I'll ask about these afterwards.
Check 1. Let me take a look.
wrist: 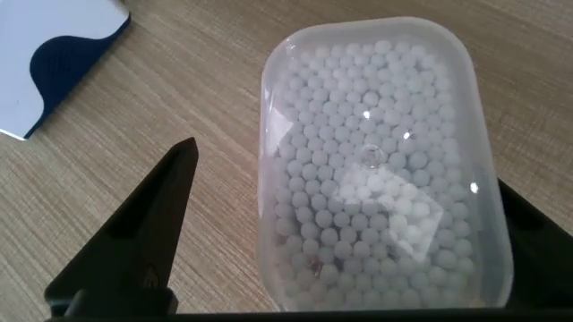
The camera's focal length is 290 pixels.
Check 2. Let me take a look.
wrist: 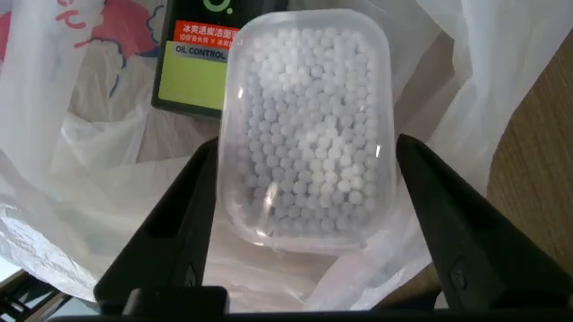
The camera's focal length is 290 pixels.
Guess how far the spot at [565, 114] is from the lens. 19.0 centimetres.
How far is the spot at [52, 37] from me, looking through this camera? 16.8 centimetres.
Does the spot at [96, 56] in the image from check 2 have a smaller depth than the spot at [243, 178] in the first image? Nope.
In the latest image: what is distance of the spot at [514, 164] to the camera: 19.5 centimetres.
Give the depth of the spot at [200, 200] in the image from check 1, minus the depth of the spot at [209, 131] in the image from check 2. -2.7 centimetres.
